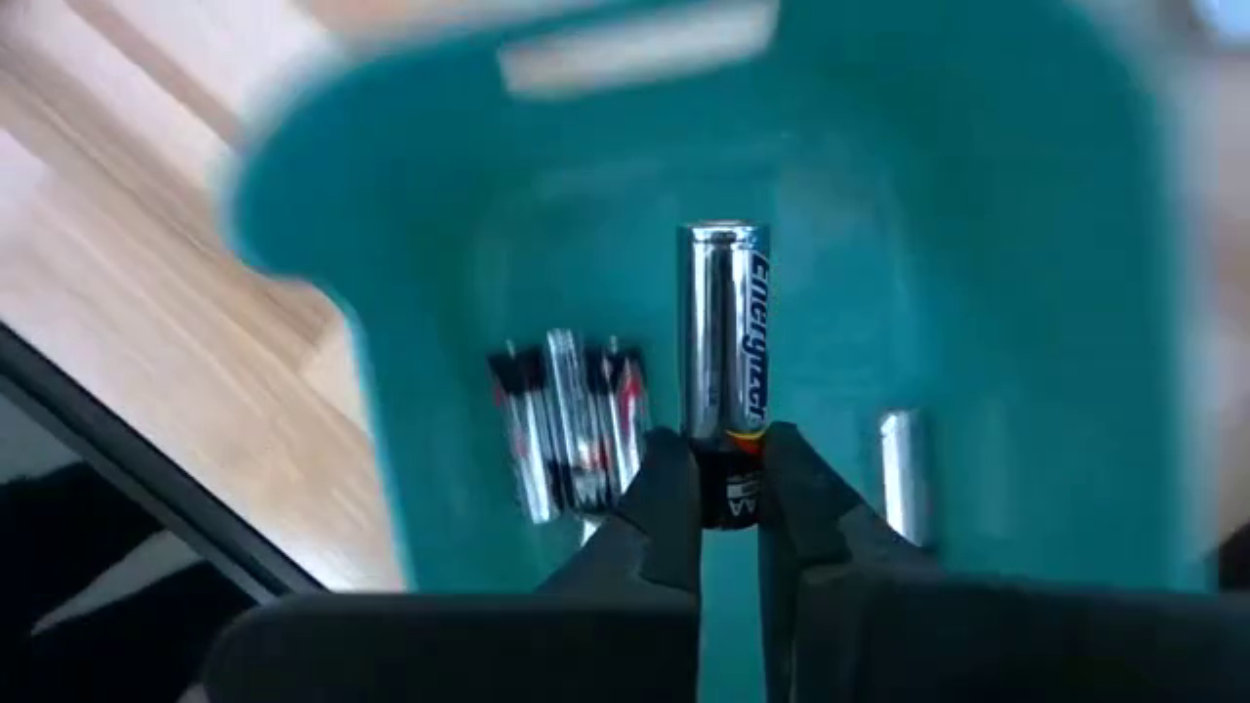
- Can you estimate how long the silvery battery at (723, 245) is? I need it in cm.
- 4.2 cm
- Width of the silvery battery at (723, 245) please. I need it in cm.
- 1.2 cm
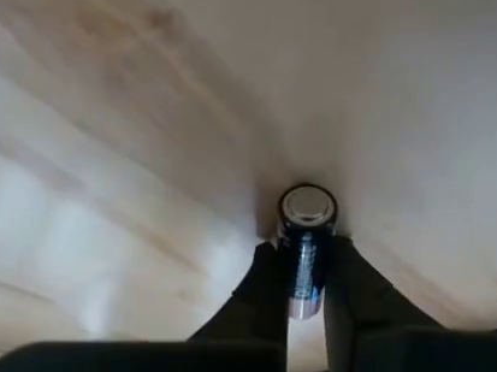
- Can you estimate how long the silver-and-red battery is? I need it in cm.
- 2.8 cm
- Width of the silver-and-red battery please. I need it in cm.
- 1.1 cm
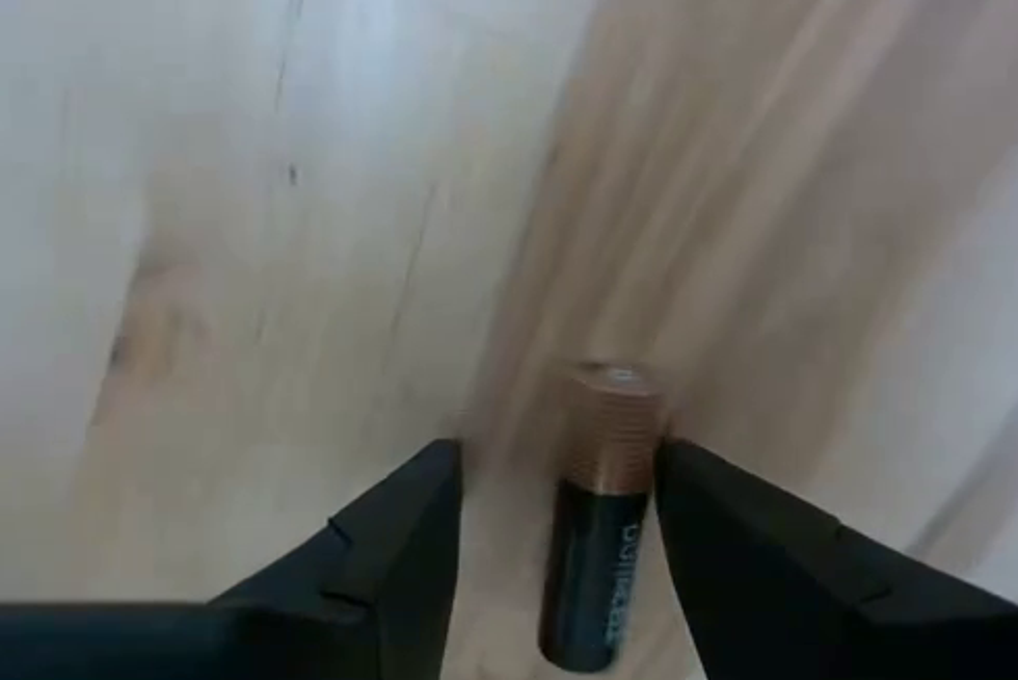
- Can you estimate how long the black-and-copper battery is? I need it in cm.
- 5.2 cm
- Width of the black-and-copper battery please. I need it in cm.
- 1.4 cm
